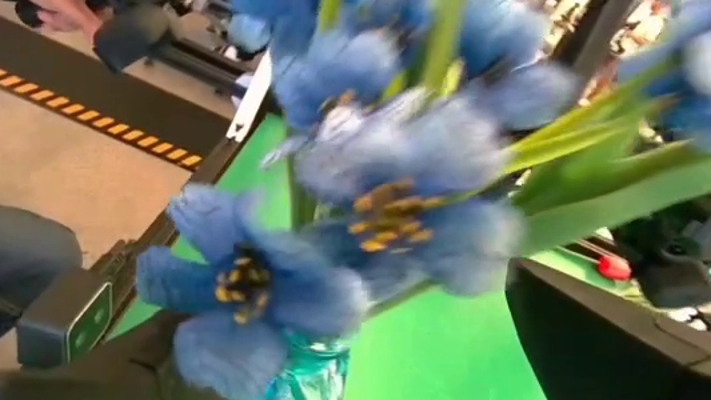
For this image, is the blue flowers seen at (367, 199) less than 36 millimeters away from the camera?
No.
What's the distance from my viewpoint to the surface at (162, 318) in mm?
71
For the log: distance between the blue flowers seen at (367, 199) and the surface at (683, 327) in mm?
56
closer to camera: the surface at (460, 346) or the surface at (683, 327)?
surface at (683, 327)
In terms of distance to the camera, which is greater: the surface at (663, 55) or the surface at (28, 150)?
surface at (28, 150)
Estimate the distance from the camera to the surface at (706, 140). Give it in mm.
87
